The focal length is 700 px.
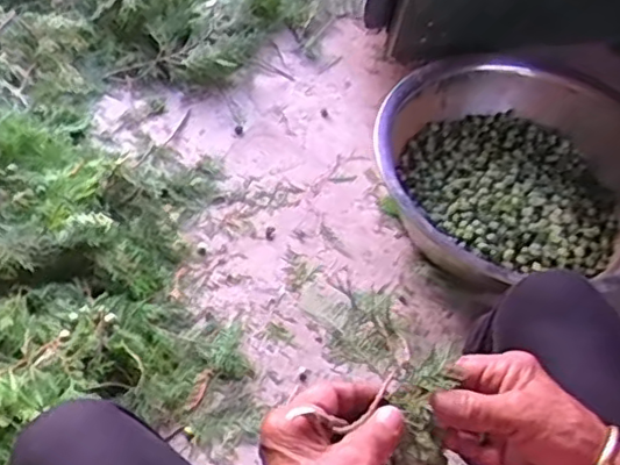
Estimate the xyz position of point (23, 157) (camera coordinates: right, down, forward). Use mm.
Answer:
(-436, -114, 1027)

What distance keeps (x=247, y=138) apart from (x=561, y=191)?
521mm

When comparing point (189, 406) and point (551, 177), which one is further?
point (551, 177)

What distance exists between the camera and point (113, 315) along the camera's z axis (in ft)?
3.05

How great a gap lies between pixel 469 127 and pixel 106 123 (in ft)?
2.07

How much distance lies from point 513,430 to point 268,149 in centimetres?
83.6

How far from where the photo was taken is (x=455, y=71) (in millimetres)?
1202

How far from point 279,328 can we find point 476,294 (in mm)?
308

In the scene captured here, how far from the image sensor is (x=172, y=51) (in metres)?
1.24

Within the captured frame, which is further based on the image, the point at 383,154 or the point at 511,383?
the point at 383,154

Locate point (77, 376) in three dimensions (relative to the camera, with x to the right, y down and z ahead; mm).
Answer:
(-298, 185, 880)

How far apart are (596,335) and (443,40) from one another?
79.0 centimetres

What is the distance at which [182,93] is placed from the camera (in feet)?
4.07

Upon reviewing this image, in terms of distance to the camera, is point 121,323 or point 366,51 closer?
point 121,323

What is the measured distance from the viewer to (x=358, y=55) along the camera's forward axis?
4.436 feet

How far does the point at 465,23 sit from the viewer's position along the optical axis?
4.085 ft

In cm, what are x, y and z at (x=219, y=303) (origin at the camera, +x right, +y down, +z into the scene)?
(-13.6, 10.7, 104.4)

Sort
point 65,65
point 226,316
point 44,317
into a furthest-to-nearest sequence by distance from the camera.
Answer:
point 65,65, point 226,316, point 44,317

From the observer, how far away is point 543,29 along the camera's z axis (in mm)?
1304

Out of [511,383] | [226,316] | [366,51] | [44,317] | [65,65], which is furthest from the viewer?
[366,51]

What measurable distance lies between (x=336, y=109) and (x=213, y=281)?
42.1 cm

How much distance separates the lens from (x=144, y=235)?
3.458 ft

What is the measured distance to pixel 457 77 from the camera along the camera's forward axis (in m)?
1.21
